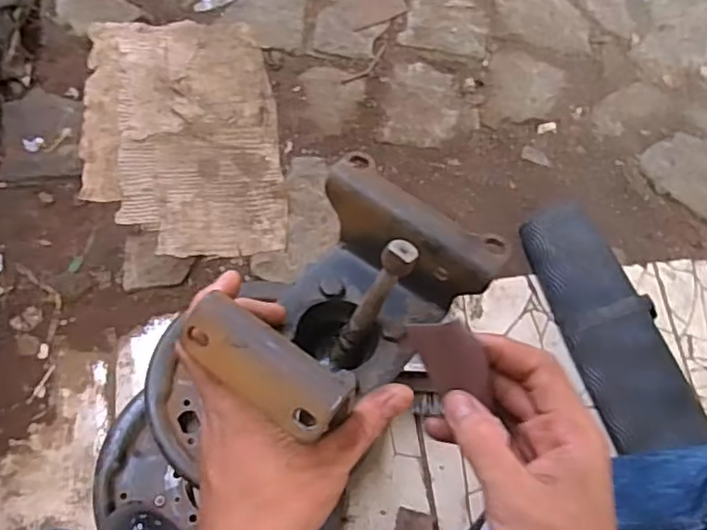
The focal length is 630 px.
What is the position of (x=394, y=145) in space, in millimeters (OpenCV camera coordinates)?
(64, -192, 1045)

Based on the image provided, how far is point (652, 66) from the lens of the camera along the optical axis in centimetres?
115.9

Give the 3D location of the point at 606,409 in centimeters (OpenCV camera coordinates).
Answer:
(34.5, 20.0, 86.7)

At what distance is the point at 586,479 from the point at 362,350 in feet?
0.472

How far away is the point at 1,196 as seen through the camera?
3.017 ft

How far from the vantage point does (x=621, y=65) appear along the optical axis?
1153 mm

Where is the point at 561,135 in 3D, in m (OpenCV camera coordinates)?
(0.343, -0.212, 1.076)

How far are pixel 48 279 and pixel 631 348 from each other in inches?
32.12

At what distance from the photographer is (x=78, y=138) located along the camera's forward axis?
969mm

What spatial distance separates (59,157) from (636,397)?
0.898m

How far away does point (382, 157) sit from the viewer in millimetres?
1034

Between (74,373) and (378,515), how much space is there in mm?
455

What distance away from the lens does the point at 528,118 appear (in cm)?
108.4

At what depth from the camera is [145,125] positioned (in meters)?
0.986

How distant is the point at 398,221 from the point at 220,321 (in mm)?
119

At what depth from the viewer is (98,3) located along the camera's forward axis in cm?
108.1

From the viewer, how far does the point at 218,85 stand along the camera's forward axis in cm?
103.9
